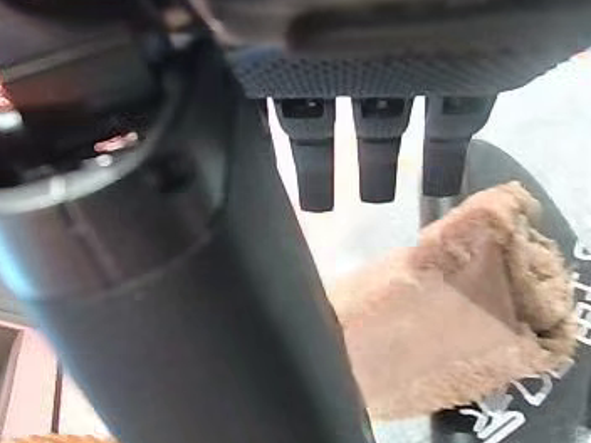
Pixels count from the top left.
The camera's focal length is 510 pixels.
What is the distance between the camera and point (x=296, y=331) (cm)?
7.4 centimeters.

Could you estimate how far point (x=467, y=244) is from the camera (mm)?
195 millimeters.

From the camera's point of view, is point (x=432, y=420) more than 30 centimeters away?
No.

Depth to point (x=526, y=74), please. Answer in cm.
7.0 centimeters.

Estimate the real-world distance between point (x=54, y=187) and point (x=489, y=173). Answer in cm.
28.4 centimeters.

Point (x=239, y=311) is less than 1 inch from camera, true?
No.

